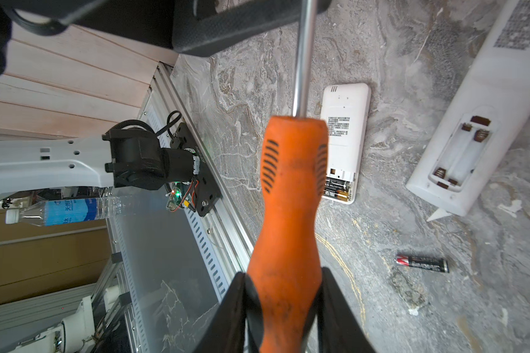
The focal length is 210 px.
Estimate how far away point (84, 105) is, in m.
0.54
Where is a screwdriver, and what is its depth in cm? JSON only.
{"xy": [282, 280], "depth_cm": 7.0}
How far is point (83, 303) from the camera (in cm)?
73.5
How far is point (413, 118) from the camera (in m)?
0.21
